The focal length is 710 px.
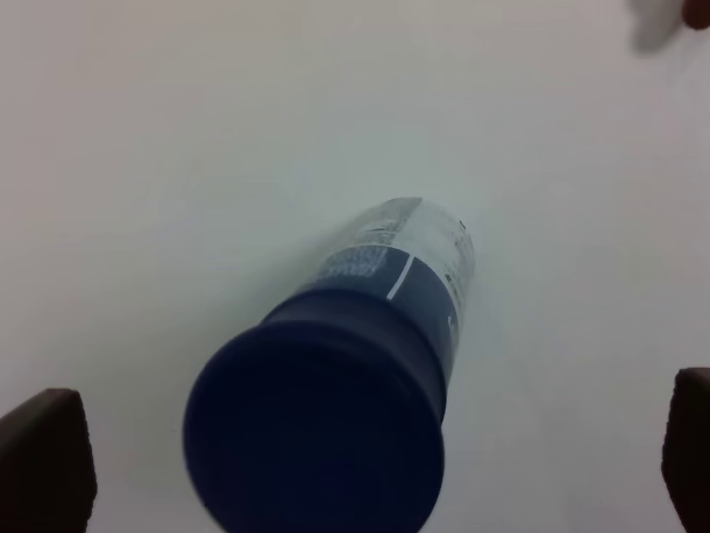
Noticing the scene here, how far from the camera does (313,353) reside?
0.411 feet

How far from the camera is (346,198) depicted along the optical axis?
0.294 m

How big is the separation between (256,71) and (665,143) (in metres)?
0.161

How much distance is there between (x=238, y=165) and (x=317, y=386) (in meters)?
0.189

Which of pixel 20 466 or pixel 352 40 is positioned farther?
pixel 352 40

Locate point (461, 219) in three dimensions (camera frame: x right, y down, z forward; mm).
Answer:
(43, -19, 288)

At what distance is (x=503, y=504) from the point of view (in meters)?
0.311

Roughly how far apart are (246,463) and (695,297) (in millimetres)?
213

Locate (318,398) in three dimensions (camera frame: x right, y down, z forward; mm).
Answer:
(-7, 24, 127)

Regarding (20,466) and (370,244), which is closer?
(20,466)

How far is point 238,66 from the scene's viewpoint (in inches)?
11.46

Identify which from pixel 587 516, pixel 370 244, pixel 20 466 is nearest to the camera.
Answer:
pixel 20 466

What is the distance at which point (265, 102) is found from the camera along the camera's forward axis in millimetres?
292

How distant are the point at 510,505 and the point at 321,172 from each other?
0.165 m

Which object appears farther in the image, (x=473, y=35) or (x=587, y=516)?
(x=587, y=516)

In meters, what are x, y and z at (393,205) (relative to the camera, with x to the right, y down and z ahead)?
(0.015, -0.023, 0.269)

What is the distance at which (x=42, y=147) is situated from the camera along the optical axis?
313 mm

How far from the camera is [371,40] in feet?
0.918

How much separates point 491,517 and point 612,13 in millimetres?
212

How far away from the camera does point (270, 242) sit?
0.304 metres

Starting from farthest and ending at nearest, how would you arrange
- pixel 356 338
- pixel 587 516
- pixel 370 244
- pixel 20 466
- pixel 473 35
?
pixel 587 516 → pixel 473 35 → pixel 370 244 → pixel 356 338 → pixel 20 466

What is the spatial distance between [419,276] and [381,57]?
134 millimetres

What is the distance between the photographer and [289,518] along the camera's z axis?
13.3 cm
